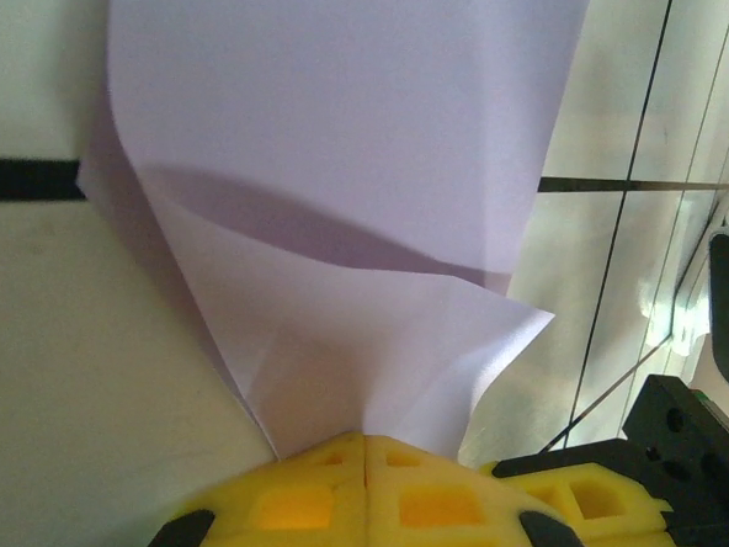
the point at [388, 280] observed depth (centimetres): 8.8
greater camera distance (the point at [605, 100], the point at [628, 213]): point at [628, 213]
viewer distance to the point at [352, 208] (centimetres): 7.8
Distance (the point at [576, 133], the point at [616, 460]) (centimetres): 8.7
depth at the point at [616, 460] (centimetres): 12.5
